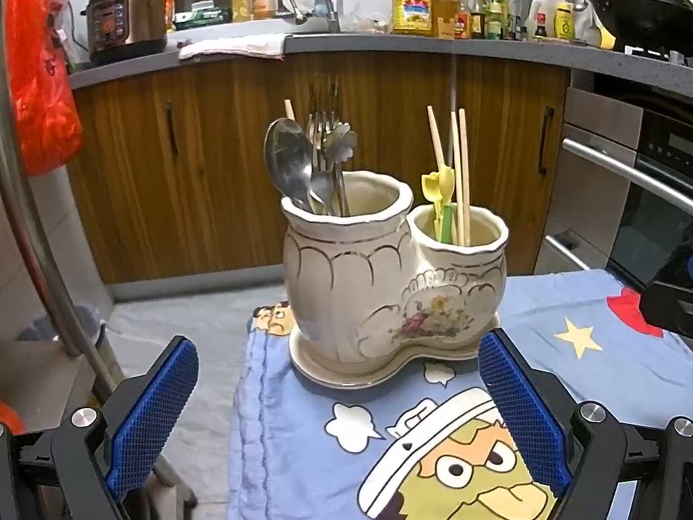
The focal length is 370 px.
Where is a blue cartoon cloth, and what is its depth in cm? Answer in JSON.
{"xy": [394, 501], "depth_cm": 19.3}
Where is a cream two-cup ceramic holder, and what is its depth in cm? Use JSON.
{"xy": [381, 296], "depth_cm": 22.9}
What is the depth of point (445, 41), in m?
0.962
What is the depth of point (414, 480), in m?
0.205
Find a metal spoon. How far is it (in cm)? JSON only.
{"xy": [286, 143], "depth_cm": 22.4}
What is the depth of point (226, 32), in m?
1.300
